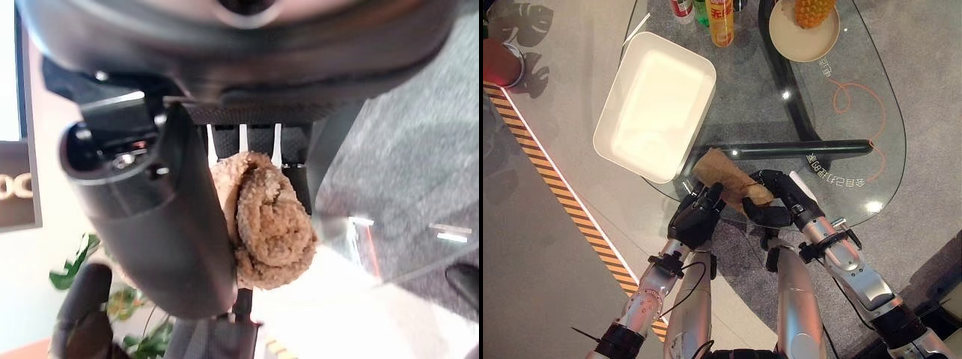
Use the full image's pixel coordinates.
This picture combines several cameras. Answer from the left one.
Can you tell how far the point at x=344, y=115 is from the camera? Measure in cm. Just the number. 28.3
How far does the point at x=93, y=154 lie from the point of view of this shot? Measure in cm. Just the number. 6.1
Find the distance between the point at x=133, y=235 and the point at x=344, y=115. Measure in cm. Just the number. 29.0
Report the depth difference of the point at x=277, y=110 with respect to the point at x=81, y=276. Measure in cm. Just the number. -6.8
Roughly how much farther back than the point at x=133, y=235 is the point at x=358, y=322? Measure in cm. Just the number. 60.1
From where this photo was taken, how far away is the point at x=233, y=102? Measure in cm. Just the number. 6.1
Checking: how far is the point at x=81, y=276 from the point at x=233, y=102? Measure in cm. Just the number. 15.1
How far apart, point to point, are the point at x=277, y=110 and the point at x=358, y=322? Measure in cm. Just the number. 80.8
